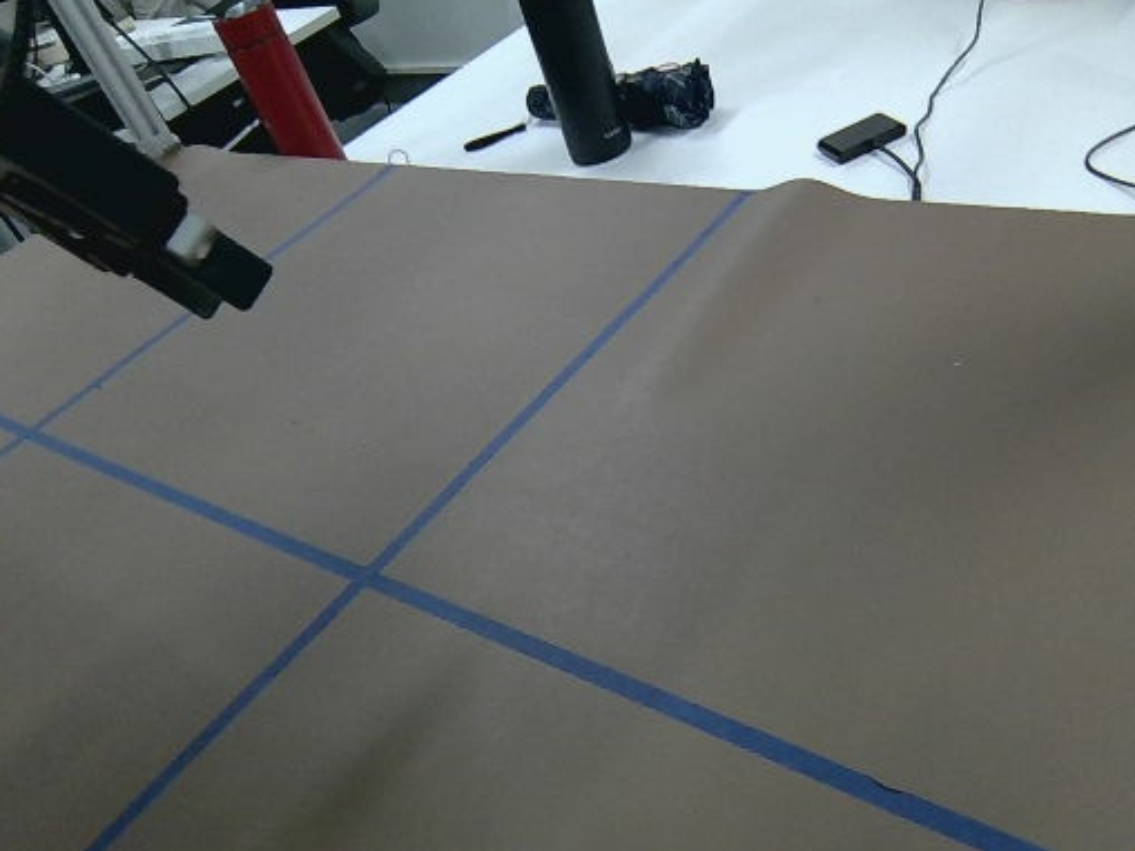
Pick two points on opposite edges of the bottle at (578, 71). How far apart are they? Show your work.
Actual span ≈ 6.6 cm
Opposite edges: (547, 82), (609, 61)
Span in the image = √((609 - 547)² + (82 - 61)²) = 65 px
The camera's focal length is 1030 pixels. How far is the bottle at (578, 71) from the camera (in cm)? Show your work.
Depth = focal length · actual span / span in the image = 1030 · 6.6 / 65 = 104.6 cm
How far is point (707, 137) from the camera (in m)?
1.081
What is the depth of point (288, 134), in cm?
112.1
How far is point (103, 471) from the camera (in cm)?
70.3
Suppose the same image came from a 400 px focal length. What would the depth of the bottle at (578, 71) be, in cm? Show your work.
Depth = focal length · actual span / span in the image = 400 · 6.6 / 65 = 40.6 cm
